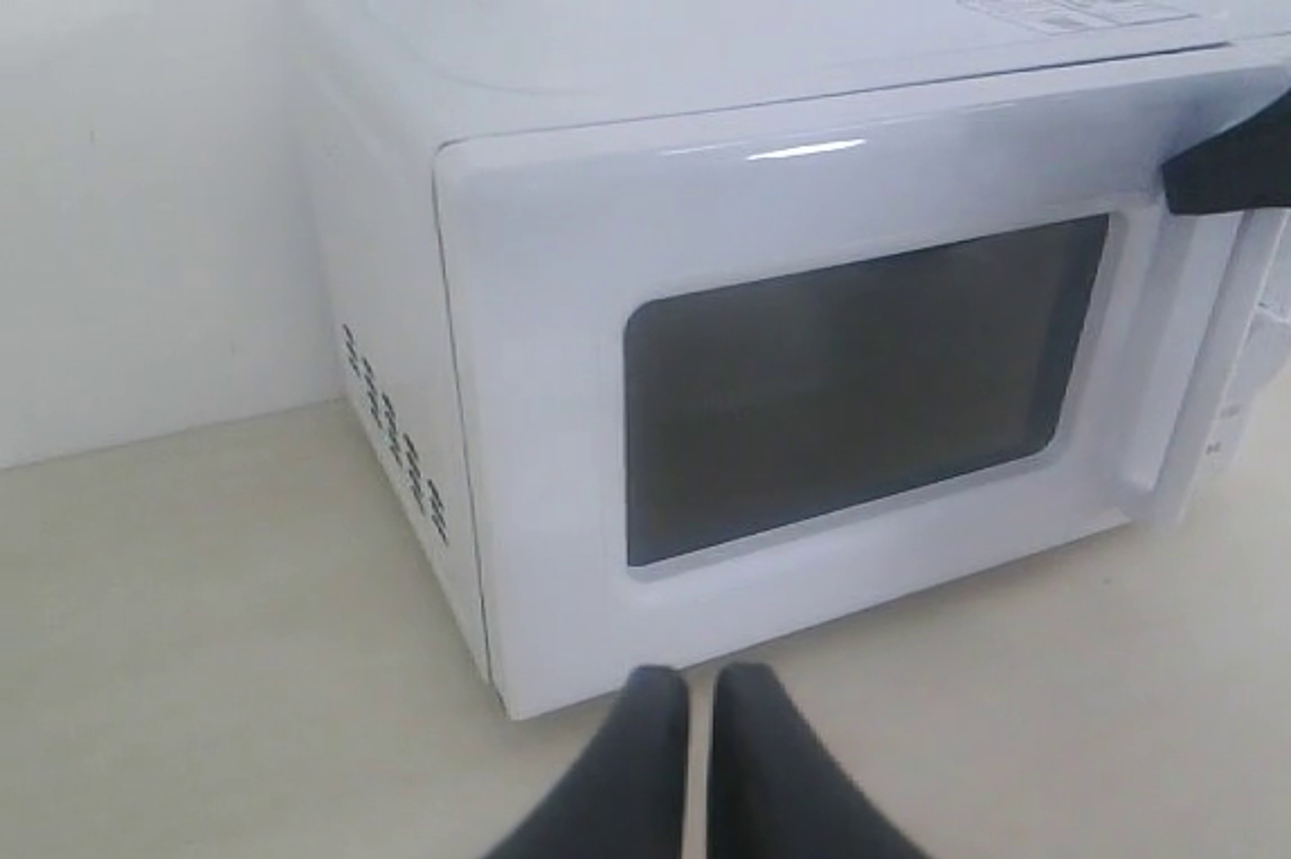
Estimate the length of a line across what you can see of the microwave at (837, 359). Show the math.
Real size ≈ 46.5 cm
Edge pixels: (340, 359), (1283, 359)
Size in the image = 1283 - 340 = 943 px
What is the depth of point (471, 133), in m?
0.331
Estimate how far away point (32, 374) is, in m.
0.567
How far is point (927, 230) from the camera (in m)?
0.393
